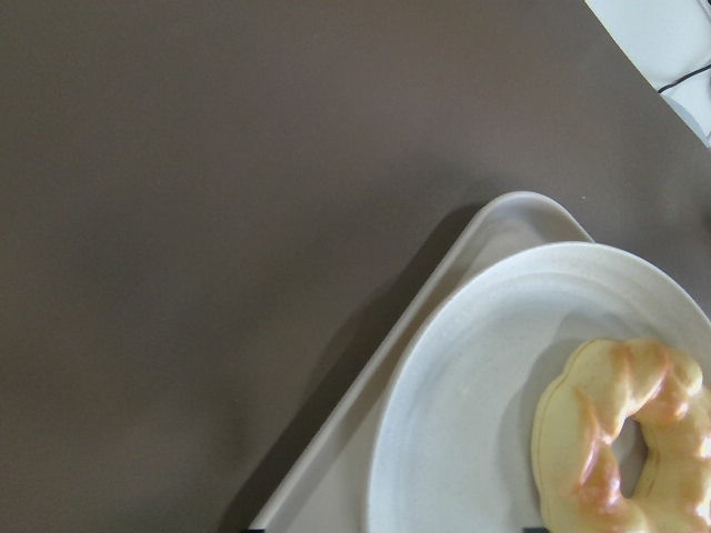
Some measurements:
point (599, 28) to point (329, 469) dist (millimetres): 273
distance from camera to point (192, 113) (millimetres): 191
viewer distance to point (521, 273) (millimetres): 231
